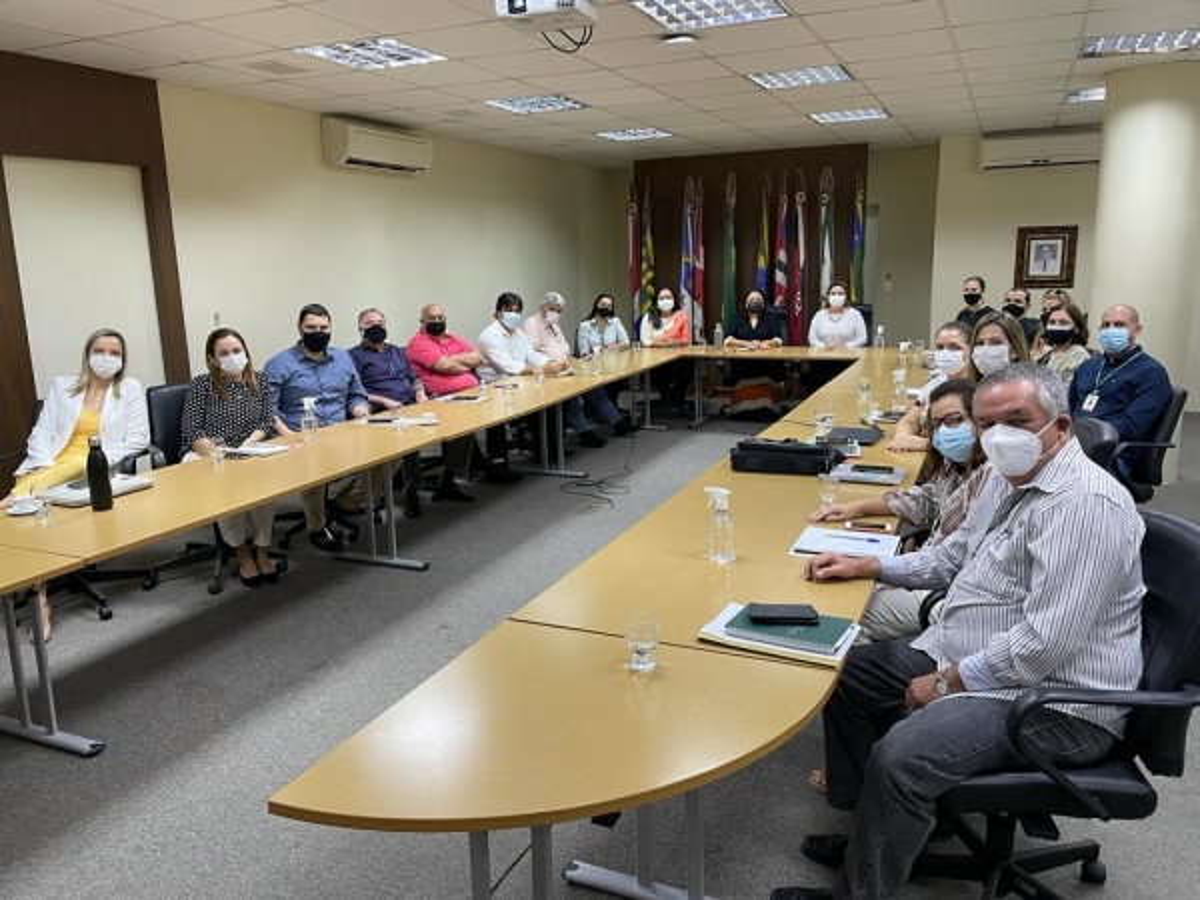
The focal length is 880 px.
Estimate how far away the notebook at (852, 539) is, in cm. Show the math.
Opposite edges: (796, 540), (900, 542)
Actual size ≈ 29.2 cm
Size in pixels = √((900 − 796)² + (542 − 540)²) = 104 px
Distance = focal length × actual size / size in pixels = 880 × 29.2 / 104 = 247.1 cm
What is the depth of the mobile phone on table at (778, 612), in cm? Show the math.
Opposite edges: (747, 613), (818, 614)
Actual size ≈ 15.6 cm
Size in pixels = √((818 − 747)² + (614 − 613)²) = 71 px
Distance = focal length × actual size / size in pixels = 880 × 15.6 / 71 = 193.4 cm
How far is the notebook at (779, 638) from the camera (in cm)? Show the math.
Opposite edges: (708, 622), (853, 644)
Actual size ≈ 30.7 cm
Size in pixels = √((853 − 708)² + (644 − 622)²) = 147 px
Distance = focal length × actual size / size in pixels = 880 × 30.7 / 147 = 183.8 cm
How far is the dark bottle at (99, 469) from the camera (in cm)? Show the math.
Opposite edges: (94, 436), (102, 511)
Actual size ≈ 26.2 cm
Size in pixels = √((102 − 94)² + (511 − 436)²) = 75 px
Distance = focal length × actual size / size in pixels = 880 × 26.2 / 75 = 307.4 cm
